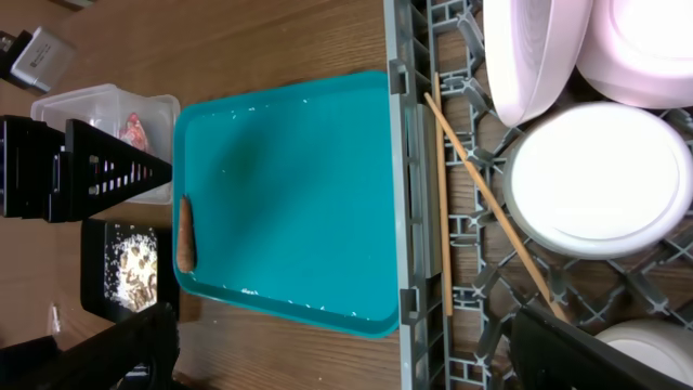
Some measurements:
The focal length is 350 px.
Prompt: Please tell me whether the spot at (154, 350) or the spot at (494, 320) is farther from the camera.
Response: The spot at (494, 320)

Prompt: Can you estimate how far the spot at (56, 329) is from the spot at (110, 358), in centimeters?
Response: 107.6 centimetres

Prompt: Tell me if the spot at (110, 358) is farther away than the spot at (104, 100). Yes or no?
Response: No

Prompt: the spot at (56, 329) or the spot at (470, 131) nearer to camera
Response: The spot at (470, 131)

Prompt: distance from camera to the spot at (614, 329), in centimeters?
Response: 24.2 centimetres

Prompt: What's the as-the-crow-flies distance from the spot at (470, 131) to the spot at (614, 329), in centimeters?
Response: 19.7 centimetres

